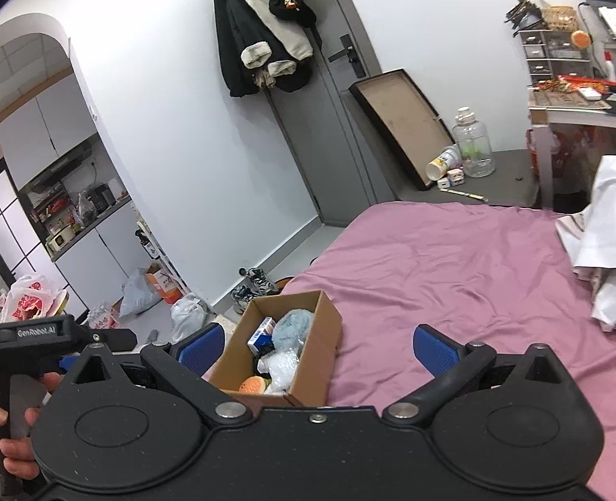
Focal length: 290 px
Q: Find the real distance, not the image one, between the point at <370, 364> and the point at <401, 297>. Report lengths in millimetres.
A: Just about 147 mm.
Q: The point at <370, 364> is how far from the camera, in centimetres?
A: Roughly 42.3 cm.
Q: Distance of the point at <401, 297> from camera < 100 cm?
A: Yes
